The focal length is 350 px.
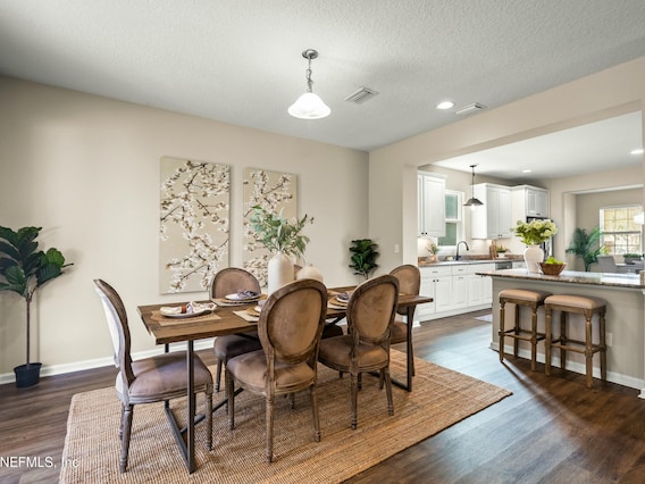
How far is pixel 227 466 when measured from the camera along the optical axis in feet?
6.40

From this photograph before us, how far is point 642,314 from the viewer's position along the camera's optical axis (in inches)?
120

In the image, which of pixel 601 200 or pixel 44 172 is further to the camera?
pixel 601 200

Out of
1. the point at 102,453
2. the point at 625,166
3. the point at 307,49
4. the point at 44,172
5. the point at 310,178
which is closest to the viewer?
the point at 102,453

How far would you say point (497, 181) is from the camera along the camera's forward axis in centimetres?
783

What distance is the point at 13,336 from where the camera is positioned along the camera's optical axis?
3.14 meters

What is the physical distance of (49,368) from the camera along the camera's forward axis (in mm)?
3280

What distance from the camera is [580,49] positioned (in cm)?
273

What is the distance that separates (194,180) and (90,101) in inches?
48.2

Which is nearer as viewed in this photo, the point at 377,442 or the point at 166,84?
the point at 377,442

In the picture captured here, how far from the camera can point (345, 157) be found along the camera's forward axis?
547cm

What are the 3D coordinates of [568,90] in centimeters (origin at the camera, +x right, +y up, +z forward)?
(227, 140, 327)

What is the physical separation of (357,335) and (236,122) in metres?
3.12

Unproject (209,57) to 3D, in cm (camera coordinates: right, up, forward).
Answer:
(-91, 149, 282)

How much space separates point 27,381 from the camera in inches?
118

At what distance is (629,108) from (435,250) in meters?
3.85

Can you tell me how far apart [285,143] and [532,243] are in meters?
3.30

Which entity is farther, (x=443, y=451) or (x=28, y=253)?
(x=28, y=253)

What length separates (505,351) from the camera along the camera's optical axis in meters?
4.04

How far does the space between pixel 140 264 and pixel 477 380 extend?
357 centimetres

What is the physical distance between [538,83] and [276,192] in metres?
3.08

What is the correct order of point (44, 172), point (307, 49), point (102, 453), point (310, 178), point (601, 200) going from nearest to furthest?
point (102, 453) → point (307, 49) → point (44, 172) → point (310, 178) → point (601, 200)

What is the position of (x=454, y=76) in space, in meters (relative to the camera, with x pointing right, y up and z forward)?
(1.19, 1.49, 3.17)
